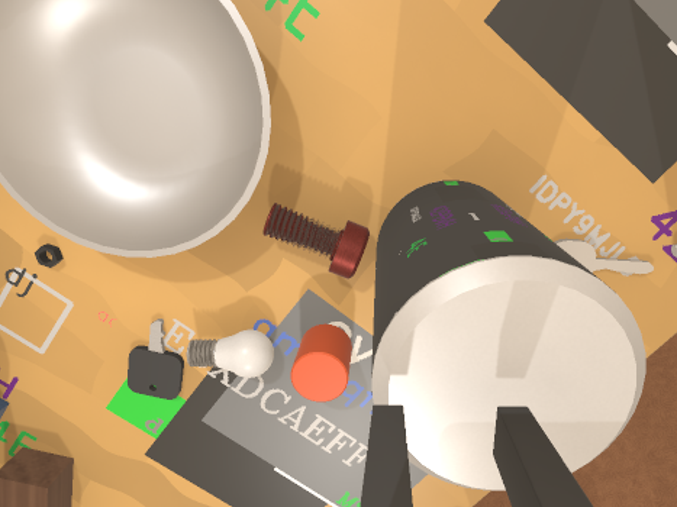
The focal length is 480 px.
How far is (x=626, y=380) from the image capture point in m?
0.106

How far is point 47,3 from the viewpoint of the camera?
19.8 cm

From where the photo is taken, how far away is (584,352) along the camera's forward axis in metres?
0.104

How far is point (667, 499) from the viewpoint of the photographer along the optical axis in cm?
51.0

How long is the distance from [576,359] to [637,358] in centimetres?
1.4

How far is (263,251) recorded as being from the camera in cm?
23.4

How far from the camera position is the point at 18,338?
0.851ft

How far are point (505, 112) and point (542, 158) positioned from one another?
1.05 inches

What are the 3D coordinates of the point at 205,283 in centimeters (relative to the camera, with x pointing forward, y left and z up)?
(24.1, 6.6, -1.5)

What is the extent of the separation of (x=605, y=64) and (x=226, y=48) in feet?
0.504

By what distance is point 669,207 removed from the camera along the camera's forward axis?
0.692 ft

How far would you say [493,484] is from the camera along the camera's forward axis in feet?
0.384

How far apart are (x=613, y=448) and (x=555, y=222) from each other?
55.9cm

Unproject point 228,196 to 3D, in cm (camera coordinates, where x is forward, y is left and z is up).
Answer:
(21.0, 4.7, 2.4)
